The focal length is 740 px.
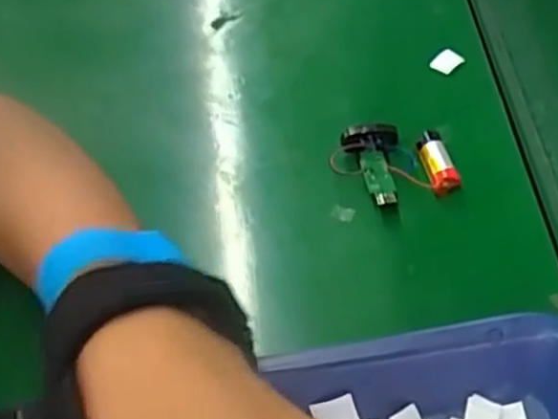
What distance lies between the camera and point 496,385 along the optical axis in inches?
13.46

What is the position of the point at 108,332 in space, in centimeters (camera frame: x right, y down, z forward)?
(-4.6, 3.4, 22.0)

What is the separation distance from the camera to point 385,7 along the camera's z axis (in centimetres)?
51.9

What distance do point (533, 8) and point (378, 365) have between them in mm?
315

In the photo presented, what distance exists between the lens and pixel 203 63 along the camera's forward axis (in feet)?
1.61

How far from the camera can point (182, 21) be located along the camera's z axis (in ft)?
1.68

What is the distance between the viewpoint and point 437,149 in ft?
1.38

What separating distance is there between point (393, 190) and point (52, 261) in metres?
0.21

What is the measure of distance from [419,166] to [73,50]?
0.25 m

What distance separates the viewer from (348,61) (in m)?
0.49

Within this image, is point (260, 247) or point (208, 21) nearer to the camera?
point (260, 247)

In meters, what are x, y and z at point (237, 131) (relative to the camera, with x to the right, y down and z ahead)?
(-0.024, -0.048, 0.458)

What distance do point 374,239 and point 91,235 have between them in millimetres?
185

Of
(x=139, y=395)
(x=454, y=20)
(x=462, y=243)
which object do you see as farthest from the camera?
(x=454, y=20)

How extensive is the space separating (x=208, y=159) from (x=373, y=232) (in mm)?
108

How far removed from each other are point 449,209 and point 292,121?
4.47 inches

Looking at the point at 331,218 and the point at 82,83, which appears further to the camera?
the point at 82,83

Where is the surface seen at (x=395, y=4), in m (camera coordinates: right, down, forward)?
(0.083, -0.147, 0.518)

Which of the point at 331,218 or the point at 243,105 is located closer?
the point at 331,218

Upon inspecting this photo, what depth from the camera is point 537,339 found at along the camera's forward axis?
334 millimetres

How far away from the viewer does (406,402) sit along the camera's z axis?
34.4cm

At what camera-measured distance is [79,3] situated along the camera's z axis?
1.756 ft

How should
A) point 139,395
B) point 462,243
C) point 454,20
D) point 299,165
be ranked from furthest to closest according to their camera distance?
1. point 454,20
2. point 299,165
3. point 462,243
4. point 139,395
